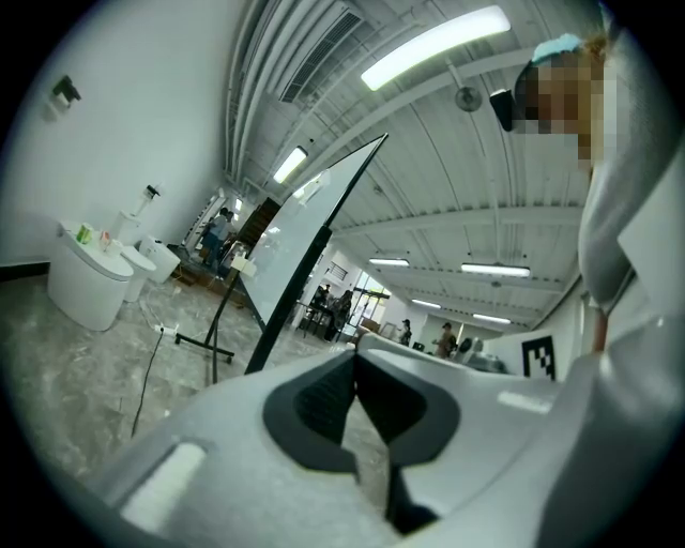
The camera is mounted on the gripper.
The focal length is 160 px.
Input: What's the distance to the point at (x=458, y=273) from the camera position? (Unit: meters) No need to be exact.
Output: 3.35m
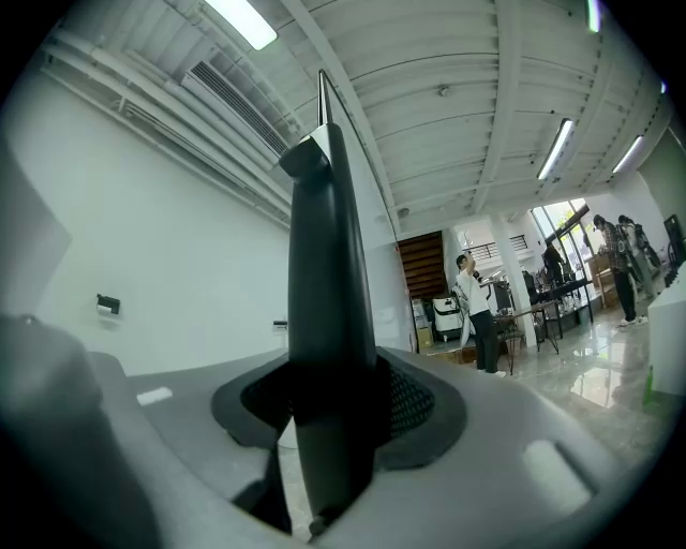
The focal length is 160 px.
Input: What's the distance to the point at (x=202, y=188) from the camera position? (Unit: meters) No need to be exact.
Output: 1.26m
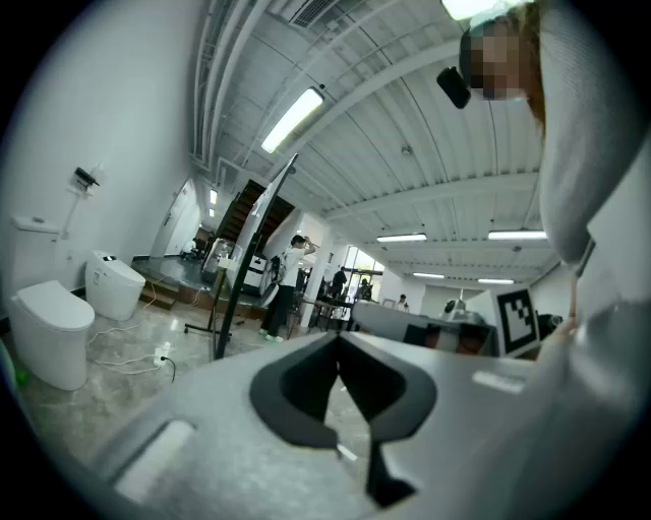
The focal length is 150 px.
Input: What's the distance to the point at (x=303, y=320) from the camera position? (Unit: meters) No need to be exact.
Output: 3.27m
